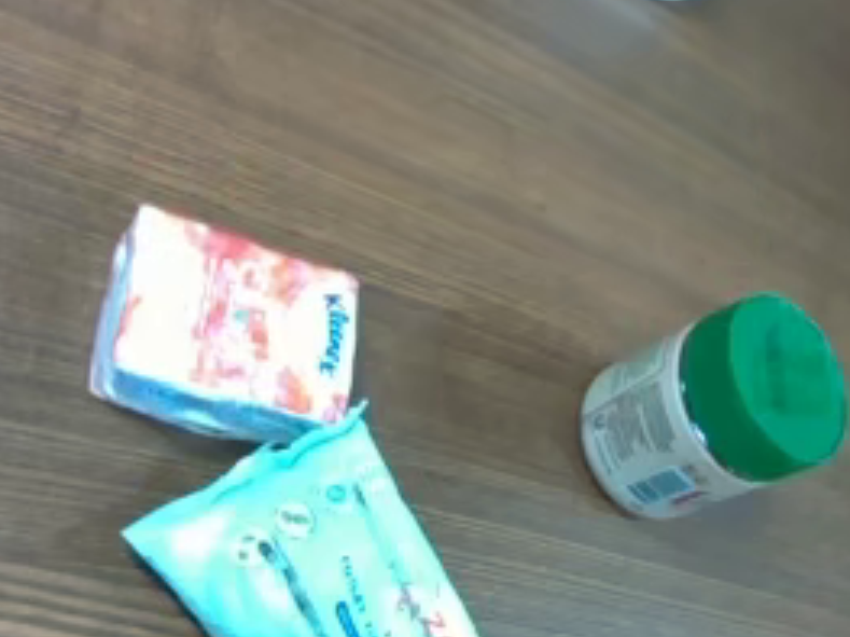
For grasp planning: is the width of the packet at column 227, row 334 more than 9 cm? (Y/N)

N

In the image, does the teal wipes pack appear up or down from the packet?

down

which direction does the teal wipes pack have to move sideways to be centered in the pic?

right

